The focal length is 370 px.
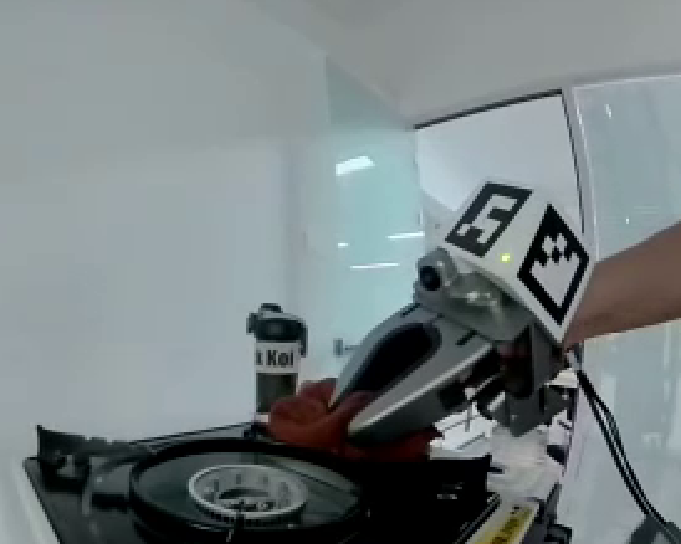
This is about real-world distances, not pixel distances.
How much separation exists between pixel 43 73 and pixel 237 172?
2.337ft

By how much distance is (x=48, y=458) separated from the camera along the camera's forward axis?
16.0 centimetres

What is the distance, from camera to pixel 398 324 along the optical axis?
29.6 centimetres

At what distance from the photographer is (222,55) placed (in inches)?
55.24

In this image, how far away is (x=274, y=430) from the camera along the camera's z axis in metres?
0.245

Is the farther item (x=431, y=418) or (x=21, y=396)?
(x=21, y=396)

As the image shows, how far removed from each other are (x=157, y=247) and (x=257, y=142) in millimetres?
610

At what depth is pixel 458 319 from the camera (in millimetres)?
261

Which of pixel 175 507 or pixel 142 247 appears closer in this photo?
pixel 175 507

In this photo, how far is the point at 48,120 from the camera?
2.816 ft

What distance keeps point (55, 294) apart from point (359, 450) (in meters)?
0.949

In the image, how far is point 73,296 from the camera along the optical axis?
847 millimetres

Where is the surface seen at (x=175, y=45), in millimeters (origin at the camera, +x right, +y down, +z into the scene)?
(-501, -836, 1241)

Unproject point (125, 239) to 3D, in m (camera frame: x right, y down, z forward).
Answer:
(-0.603, -0.125, 0.997)

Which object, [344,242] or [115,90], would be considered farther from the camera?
[344,242]

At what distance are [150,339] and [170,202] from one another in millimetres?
444

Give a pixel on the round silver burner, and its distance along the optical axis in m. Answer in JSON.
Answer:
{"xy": [242, 485], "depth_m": 0.193}

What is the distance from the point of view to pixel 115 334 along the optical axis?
3.050 feet
